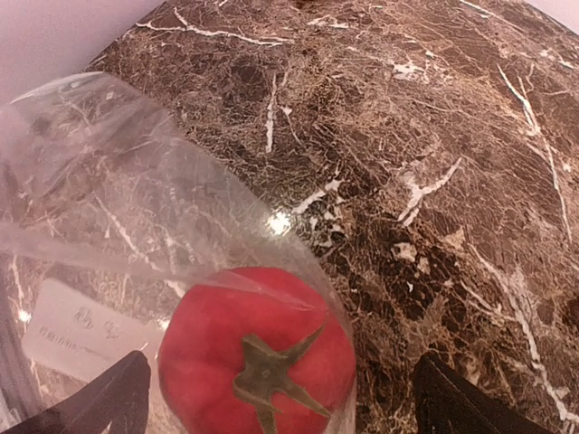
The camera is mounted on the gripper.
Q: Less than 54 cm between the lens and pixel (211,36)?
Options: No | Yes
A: Yes
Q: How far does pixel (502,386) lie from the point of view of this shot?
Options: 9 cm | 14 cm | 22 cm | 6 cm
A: 14 cm
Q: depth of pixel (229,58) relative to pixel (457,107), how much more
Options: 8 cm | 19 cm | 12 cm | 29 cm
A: 8 cm
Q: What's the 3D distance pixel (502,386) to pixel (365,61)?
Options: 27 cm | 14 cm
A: 27 cm
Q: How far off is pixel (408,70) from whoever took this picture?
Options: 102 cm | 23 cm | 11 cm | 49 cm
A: 23 cm
